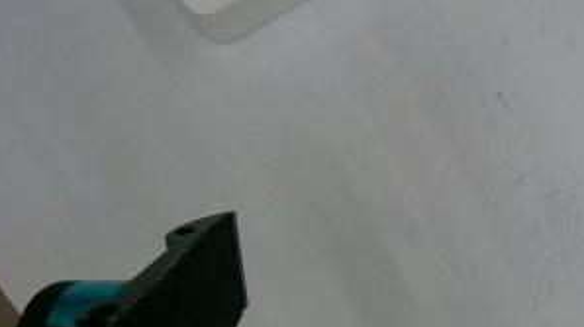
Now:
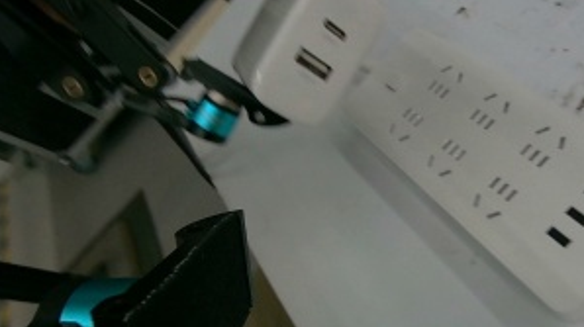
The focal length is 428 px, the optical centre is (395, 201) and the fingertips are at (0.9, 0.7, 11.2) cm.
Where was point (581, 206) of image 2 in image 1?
out of view
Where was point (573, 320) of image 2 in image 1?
[218, 37]
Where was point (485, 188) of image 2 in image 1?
out of view
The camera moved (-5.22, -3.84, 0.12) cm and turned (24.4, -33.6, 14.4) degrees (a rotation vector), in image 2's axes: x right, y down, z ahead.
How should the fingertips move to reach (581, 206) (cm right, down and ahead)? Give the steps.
Same point in image 1: out of view, so can't triangulate
Estimated depth ≈ 21.4 cm
Right of the camera = (x − centre x) × depth / focal length = (581 − 395) × 21.4 / 428 = 9.3 cm
Down from the camera = (y − centre y) × depth / focal length = (206 − 201) × 21.4 / 428 = 0.2 cm
From the fingertips = (right, down, depth) − fingertips = (9.3, 0.2, 21.4) − (0.9, 0.7, 11.2) = (8.4, -0.5, 10.2) cm
Between the fingers? no
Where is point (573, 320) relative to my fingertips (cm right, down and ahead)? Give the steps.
Same point in image 1: (218, 37)
Lens distortion: small
With the camera's turn undone = (218, 37) rotated by (-24.4, 33.6, -14.4) degrees = (474, 247)
Shift in x = 474 − 573 = -99 px
Pixels from centre = 474 − 395 = 79 px
Depth = (focal length × move right − pixels from centre × move ahead) / shift = (428 × (-5.22) − 79 × 0.12) / (-99) = (-2234.16 − 9.48) / (-99) = -2243.64 / (-99) = 22.7 cm
Right of the camera = (x − centre x) × depth / focal length = (573 − 395) × 22.7 / 428 = 9.4 cm
Down from the camera = (y − centre y) × depth / focal length = (320 − 201) × 22.7 / 428 = 6.3 cm
From the fingertips = (right, down, depth) − fingertips = (9.4, 6.3, 22.7) − (0.9, 0.7, 11.2) = (8.5, 5.6, 11.5) cm
Between the fingers? no
